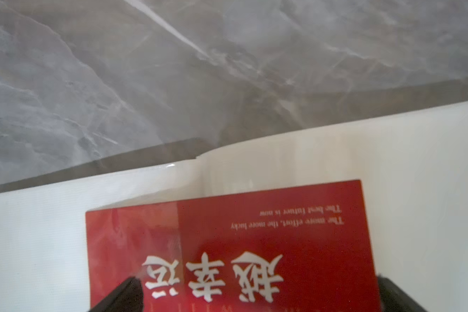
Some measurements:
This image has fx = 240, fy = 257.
The fingertips would draw even with the inserted red card after a forward move of 11 millimeters.
